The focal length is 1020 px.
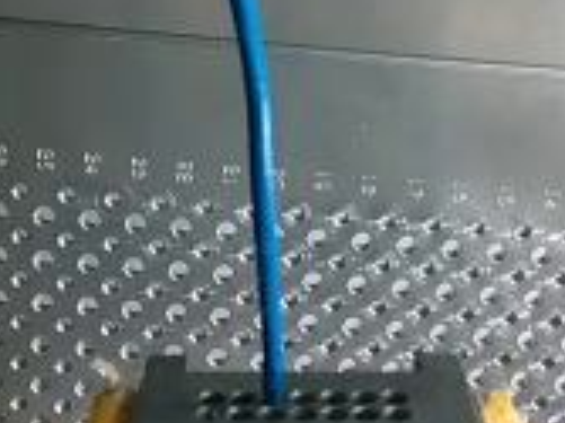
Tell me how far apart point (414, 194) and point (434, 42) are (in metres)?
0.065

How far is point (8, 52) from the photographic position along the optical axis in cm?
42.9

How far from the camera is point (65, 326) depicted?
18.11 inches

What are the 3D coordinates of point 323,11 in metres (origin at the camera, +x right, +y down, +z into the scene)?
(0.017, -0.082, 0.426)

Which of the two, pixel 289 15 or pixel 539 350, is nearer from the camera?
pixel 289 15

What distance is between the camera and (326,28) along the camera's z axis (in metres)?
0.427

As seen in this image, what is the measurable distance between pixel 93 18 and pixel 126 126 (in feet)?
0.151

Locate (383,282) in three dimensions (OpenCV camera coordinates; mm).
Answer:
(45, 32, 453)

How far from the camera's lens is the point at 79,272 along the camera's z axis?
45.2cm

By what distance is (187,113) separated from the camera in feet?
1.429

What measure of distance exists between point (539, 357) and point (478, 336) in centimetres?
2.9

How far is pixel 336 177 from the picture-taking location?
0.442 meters

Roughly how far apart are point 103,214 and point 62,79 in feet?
0.196

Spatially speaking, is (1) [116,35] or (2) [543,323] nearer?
(1) [116,35]

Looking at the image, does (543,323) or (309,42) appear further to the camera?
(543,323)

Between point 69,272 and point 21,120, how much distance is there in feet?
0.227

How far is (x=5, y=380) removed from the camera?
0.465m

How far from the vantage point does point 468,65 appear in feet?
1.413

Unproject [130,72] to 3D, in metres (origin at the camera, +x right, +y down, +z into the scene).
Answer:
(-0.064, -0.058, 0.431)

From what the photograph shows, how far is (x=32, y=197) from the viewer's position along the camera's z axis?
0.444 metres

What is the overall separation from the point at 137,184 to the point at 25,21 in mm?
80
